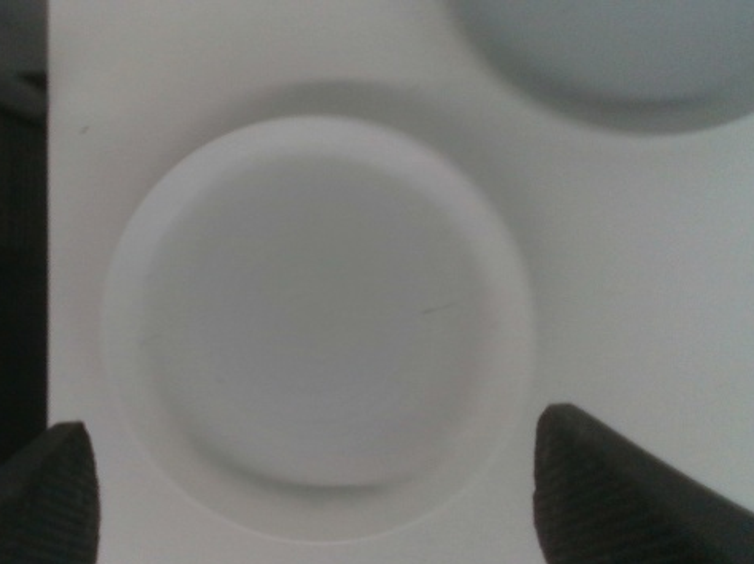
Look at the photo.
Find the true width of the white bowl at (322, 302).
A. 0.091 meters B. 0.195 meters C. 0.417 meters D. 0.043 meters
B
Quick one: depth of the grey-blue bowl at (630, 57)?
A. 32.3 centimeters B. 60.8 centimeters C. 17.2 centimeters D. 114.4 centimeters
A
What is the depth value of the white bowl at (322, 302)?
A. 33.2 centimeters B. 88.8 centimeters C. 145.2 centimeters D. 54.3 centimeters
A
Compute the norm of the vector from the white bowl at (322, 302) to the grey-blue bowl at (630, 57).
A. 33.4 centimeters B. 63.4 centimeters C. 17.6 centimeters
C
